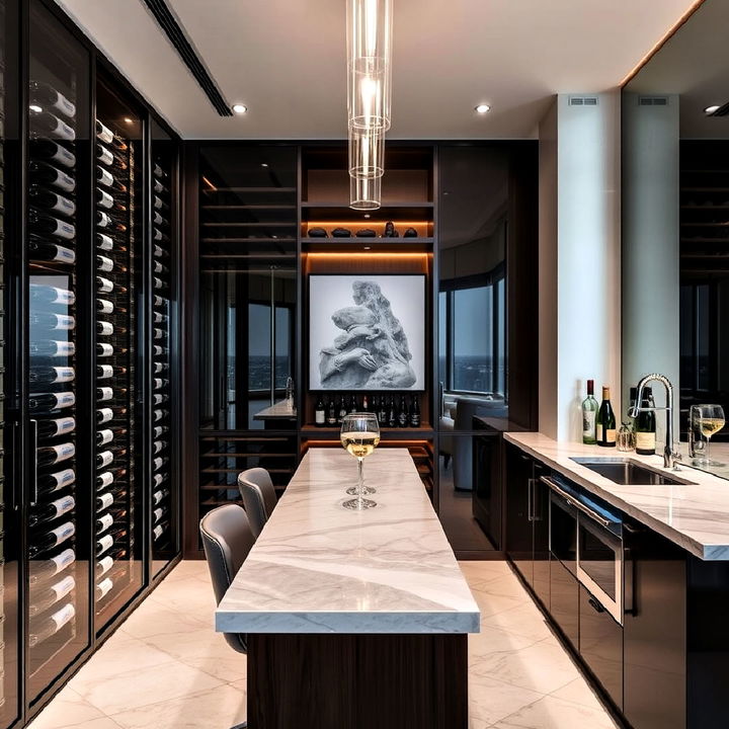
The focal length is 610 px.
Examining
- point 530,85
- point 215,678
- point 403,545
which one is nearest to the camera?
point 403,545

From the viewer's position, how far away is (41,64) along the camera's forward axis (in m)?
2.37

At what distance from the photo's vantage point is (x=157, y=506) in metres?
3.79

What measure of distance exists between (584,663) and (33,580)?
2.24 m

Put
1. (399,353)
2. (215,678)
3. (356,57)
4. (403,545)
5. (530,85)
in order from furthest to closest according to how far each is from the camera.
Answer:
(399,353)
(530,85)
(215,678)
(356,57)
(403,545)

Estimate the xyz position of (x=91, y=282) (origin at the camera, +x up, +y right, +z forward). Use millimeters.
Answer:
(366, -1226, 2756)

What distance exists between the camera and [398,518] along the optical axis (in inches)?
65.6

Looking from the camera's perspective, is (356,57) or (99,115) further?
(99,115)

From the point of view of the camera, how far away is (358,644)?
3.78ft

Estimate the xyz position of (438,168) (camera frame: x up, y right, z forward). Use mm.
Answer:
(1325, 503, 4148)

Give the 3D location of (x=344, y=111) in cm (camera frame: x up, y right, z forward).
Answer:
(150, -12, 365)

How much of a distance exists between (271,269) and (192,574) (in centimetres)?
204

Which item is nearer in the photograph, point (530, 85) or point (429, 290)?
point (530, 85)

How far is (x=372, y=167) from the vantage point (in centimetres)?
244

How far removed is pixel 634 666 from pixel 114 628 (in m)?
2.38

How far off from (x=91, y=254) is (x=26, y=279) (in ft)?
1.92

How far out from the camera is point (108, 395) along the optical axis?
2.98m

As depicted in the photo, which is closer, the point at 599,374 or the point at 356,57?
the point at 356,57

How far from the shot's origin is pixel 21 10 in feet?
7.20

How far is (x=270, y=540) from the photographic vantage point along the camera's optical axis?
149cm

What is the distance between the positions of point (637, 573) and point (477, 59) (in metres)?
2.42

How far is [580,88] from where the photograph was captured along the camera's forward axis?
337cm

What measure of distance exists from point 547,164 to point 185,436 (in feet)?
9.56
